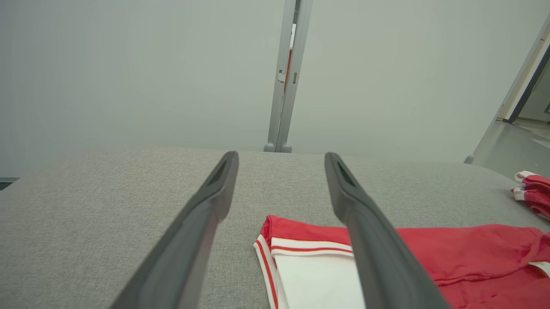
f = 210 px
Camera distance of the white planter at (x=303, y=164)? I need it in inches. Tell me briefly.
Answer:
I can't spot any white planter.
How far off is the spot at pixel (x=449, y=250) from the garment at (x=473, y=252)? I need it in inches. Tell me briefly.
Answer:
roughly 1.6 in
